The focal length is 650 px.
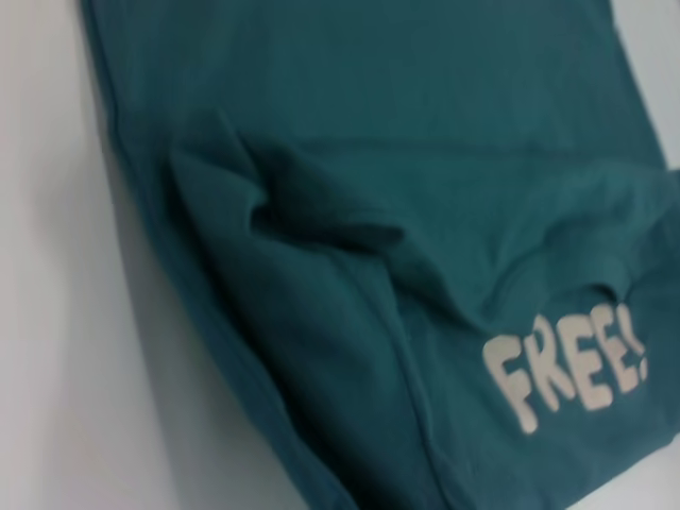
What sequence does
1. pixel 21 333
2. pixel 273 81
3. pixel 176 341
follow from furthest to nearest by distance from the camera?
pixel 273 81
pixel 176 341
pixel 21 333

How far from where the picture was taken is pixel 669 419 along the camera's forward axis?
0.41 metres

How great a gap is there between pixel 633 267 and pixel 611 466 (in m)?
0.15

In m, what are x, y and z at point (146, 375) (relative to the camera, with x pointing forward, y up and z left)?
(0.201, -0.036, 0.058)

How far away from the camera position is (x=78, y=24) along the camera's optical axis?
22.2cm

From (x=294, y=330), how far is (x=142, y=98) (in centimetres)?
9.7

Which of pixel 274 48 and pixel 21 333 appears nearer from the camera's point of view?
pixel 21 333

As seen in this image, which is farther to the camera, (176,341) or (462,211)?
(462,211)

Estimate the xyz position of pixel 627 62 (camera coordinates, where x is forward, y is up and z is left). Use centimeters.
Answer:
(56.2, 17.0, -25.3)

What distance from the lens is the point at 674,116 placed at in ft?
2.10

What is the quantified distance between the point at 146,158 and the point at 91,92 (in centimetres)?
2.7

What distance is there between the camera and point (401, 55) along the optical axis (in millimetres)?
347

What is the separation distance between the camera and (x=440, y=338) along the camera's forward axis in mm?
300

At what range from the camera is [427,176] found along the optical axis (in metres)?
0.33

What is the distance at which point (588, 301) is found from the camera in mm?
396

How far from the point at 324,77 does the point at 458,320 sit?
0.428 feet

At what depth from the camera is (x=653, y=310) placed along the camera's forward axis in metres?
0.44
